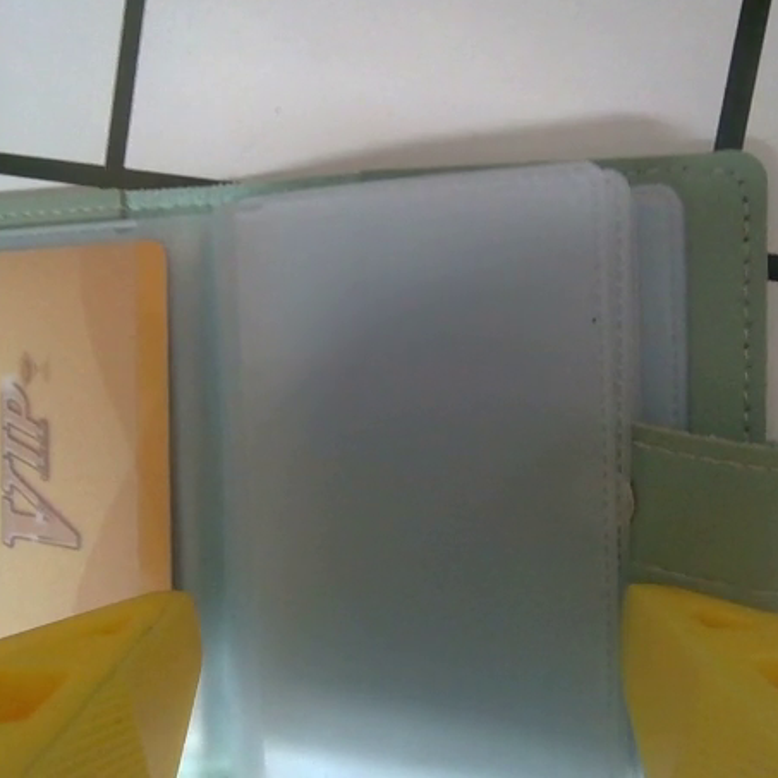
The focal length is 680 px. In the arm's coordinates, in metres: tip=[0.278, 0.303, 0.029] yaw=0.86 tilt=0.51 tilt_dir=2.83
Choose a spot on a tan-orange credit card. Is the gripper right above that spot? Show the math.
Tan-orange credit card: pixel (33, 435)
Spot straight below the gripper: (411, 617)
Offset right in the picture: about -0.066 m
Offset up in the picture: about 0.025 m
Picture right, in the arm's axes = (cos(yaw), sin(yaw)) = (cos(0.86), sin(0.86)) = (0.652, 0.758)
Picture up, in the arm's axes = (-sin(yaw), cos(yaw)) = (-0.758, 0.652)
Move = offset right * picture right + offset up * picture up = -0.066 * (0.652, 0.758) + 0.025 * (-0.758, 0.652) = (-0.062, -0.034) m
New position = tip + move = (0.278, 0.303) + (-0.062, -0.034) = (0.216, 0.269) m
Length of the move = sqrt((-0.062)^2 + (-0.034)^2) = 0.071 m
Lined up (within 0.02 m)? 0.071 >= 0.02, so no
